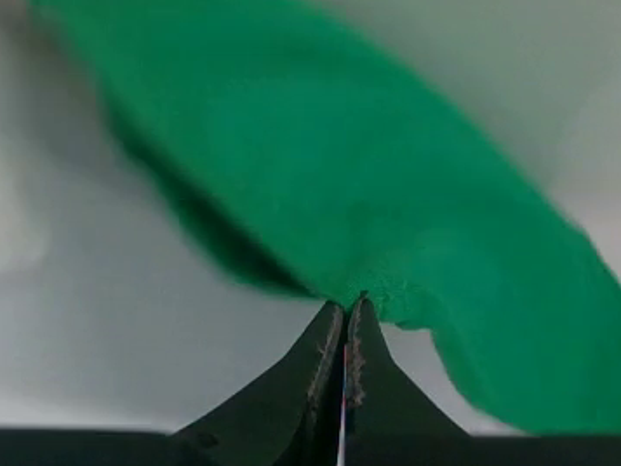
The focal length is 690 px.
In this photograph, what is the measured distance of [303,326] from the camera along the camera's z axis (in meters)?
0.62

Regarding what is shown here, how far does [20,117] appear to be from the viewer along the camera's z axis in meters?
0.48

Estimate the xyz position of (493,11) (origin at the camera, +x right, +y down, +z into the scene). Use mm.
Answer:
(126, -153, 461)

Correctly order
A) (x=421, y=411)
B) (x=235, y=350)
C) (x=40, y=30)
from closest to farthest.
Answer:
(x=421, y=411)
(x=40, y=30)
(x=235, y=350)

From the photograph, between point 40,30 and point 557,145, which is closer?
point 40,30

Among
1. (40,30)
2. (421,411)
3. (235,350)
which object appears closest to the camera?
(421,411)

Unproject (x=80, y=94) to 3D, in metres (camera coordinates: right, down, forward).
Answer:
(-0.167, -0.102, 0.518)

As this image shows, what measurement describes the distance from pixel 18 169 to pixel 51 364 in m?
0.13

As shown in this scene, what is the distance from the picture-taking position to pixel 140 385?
496 mm

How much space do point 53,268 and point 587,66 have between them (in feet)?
1.35

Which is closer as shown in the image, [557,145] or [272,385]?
[272,385]

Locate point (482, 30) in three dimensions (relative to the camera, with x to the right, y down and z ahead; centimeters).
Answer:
(12.4, -14.5, 48.0)

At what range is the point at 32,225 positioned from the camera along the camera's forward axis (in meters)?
0.47

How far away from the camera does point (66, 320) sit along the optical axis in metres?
0.47

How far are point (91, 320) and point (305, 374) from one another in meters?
0.41

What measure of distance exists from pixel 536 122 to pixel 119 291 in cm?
36.7

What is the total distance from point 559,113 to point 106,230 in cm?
37.3

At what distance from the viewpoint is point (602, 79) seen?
0.51m

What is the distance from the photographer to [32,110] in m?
0.49

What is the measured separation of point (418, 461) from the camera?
0.108 ft

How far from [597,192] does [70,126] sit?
0.50 m

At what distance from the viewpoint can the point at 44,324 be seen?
18.02 inches

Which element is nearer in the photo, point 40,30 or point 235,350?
point 40,30
